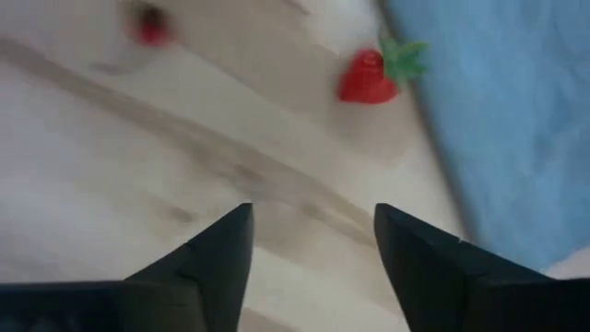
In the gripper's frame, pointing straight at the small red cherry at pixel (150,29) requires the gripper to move up.
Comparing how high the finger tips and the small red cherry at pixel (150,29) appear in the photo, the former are lower.
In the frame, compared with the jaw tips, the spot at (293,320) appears lower.
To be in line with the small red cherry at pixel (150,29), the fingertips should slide 9.3 centimeters left.
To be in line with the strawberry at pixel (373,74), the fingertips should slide 3.7 centimeters right.
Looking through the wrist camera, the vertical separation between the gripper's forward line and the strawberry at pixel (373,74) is 4.3 centimeters up.
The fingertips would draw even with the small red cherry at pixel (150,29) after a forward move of 9.2 centimeters.
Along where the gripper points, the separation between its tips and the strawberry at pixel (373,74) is 9.3 centimeters.
